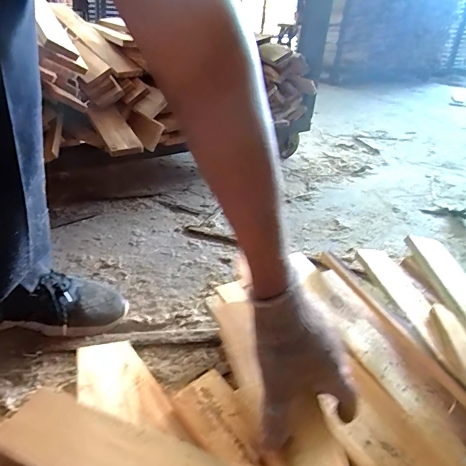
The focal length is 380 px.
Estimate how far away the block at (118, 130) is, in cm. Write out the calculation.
Opposite edges: (91, 104), (126, 155)
Physical span ≈ 12.8 cm
Apparent span = √((126 − 91)² + (155 − 104)²) = 62 px
Depth = focal length × physical span ÷ apparent span = 380 × 12.8 ÷ 62 = 78.5 cm
